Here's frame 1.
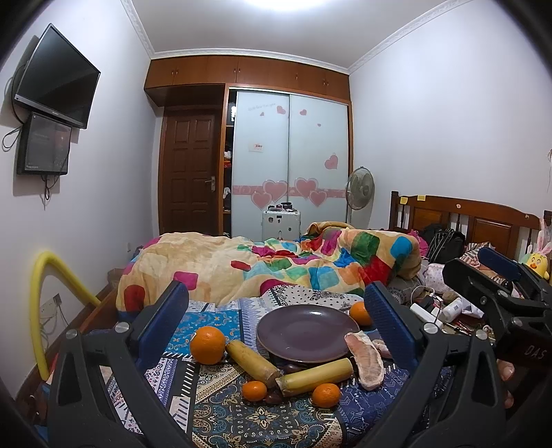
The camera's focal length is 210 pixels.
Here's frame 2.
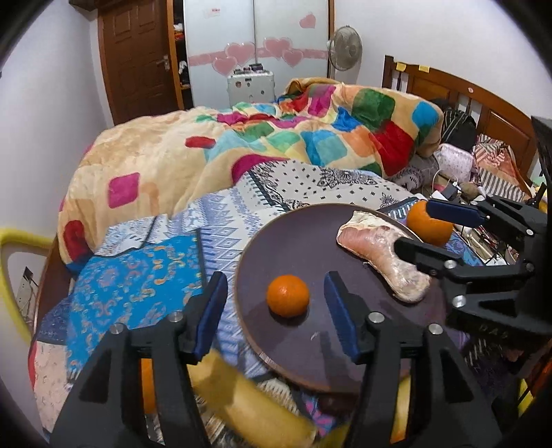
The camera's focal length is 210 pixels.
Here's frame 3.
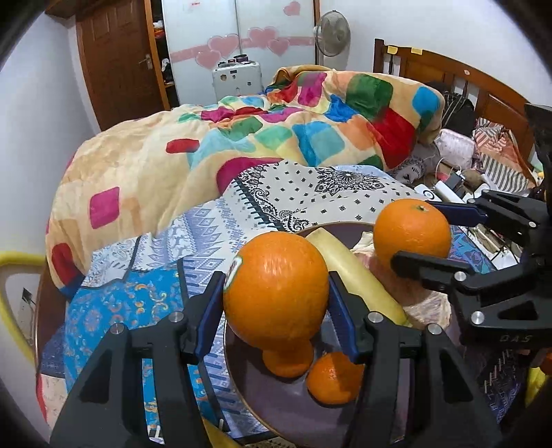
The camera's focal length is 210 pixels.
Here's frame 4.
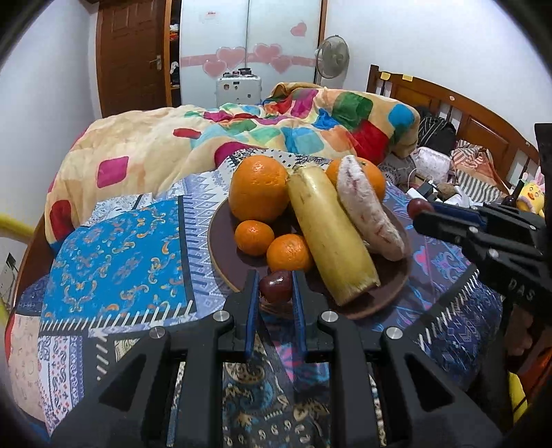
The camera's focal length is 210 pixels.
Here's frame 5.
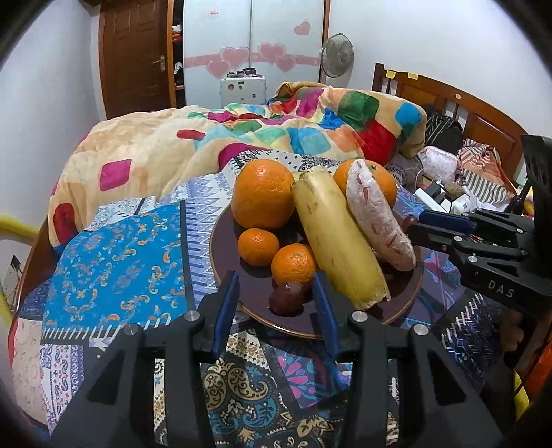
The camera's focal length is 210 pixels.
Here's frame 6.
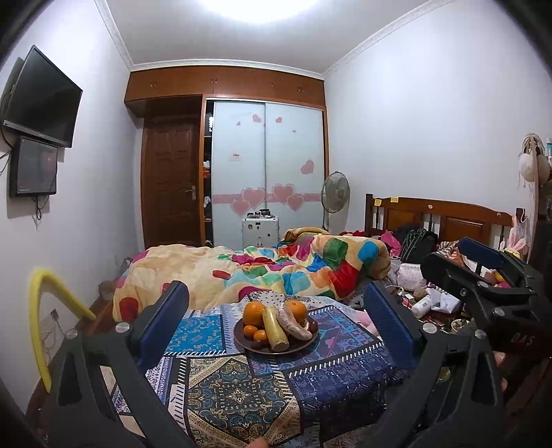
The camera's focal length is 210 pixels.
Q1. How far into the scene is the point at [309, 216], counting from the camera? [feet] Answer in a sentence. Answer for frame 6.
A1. From the look of it, the point at [309, 216] is 8.5 ft from the camera.

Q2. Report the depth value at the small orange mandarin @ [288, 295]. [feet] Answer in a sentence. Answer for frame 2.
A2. Relative to the camera, the small orange mandarin @ [288, 295] sits at a depth of 0.5 ft.

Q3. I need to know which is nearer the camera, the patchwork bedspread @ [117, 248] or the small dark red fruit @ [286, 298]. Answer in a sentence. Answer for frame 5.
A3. Of the patchwork bedspread @ [117, 248] and the small dark red fruit @ [286, 298], the one in front from the camera's view is the small dark red fruit.

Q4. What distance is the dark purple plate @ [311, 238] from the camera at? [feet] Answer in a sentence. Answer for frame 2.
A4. From the lens, the dark purple plate @ [311, 238] is about 0.7 ft away.

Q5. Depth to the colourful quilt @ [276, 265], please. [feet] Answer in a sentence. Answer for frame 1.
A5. Looking through the camera, the colourful quilt @ [276, 265] is about 2.9 ft away.

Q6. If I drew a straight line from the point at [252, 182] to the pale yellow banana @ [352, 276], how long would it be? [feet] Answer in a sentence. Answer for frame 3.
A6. Taking depth into account, the point at [252, 182] and the pale yellow banana @ [352, 276] are 0.7 ft apart.

